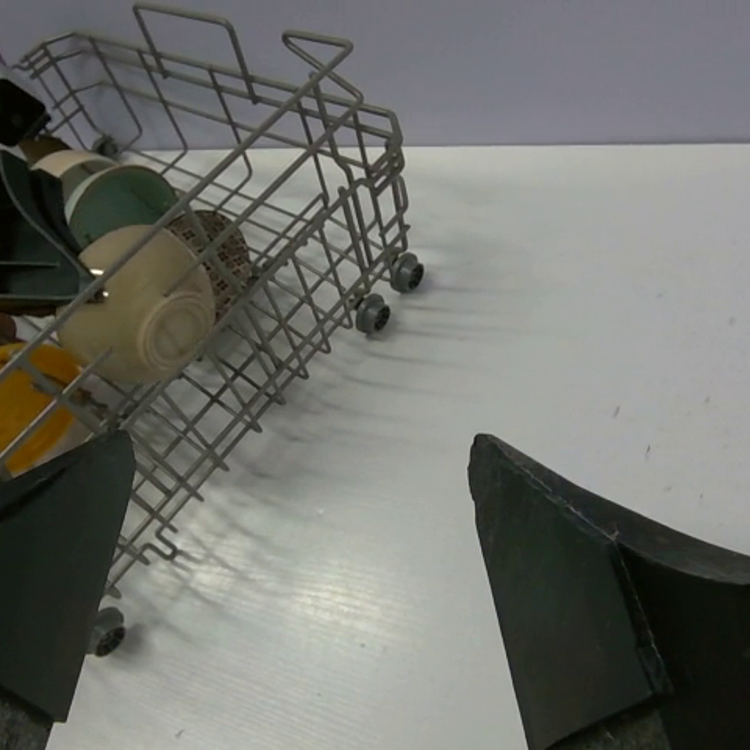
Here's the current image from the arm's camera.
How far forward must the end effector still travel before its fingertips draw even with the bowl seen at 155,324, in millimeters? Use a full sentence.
Along the gripper's pointing direction, the bowl seen at 155,324 lies ahead of the fingertips by 182 mm.

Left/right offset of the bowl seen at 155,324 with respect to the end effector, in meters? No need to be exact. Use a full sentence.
The left-right offset of the bowl seen at 155,324 with respect to the end effector is 0.10 m to the left.

